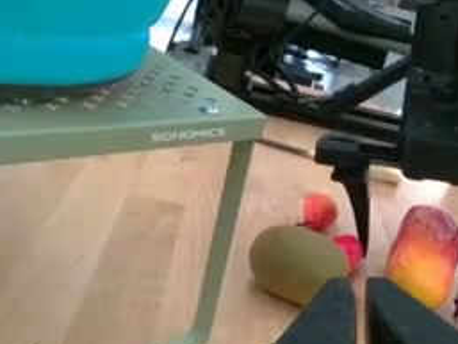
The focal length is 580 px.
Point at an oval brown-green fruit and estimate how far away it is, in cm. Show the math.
Pixel: (300, 261)
Endpoints: (260, 285), (326, 237)
Apparent size = √((326 - 260)² + (285 - 237)²) = 82 px
Physical size ≈ 5.8 cm
Depth = focal length × physical size / apparent size = 580 × 5.8 / 82 = 41.0 cm
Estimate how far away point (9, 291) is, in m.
0.352
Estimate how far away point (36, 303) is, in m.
0.347
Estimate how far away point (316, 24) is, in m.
1.142
